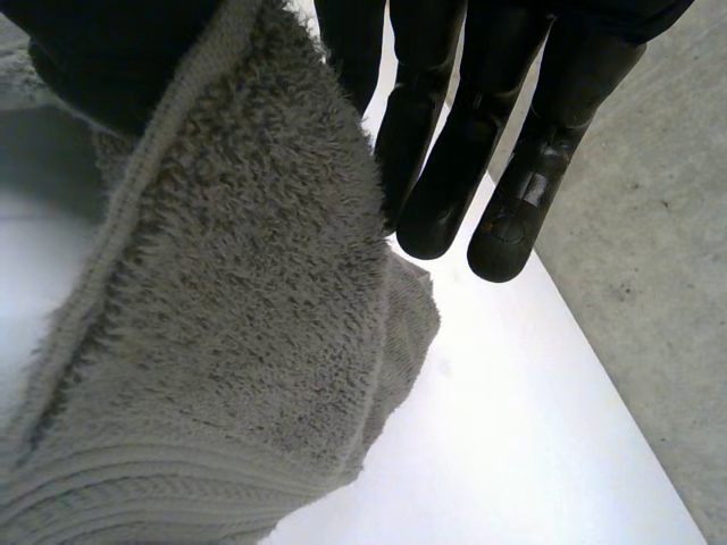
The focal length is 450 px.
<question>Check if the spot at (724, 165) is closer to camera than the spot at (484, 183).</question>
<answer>yes</answer>
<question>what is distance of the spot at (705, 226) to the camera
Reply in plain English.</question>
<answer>Depth: 525 mm.</answer>
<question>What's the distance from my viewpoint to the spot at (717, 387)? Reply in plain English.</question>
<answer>Roughly 531 mm.</answer>
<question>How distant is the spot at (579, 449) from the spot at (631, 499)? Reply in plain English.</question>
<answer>It's about 92 mm.</answer>
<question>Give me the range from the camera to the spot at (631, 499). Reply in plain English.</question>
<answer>That's 490 mm.</answer>
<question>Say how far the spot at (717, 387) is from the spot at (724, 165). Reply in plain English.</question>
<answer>Looks like 263 mm.</answer>
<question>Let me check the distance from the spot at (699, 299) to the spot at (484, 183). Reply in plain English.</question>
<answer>The distance is about 305 mm.</answer>
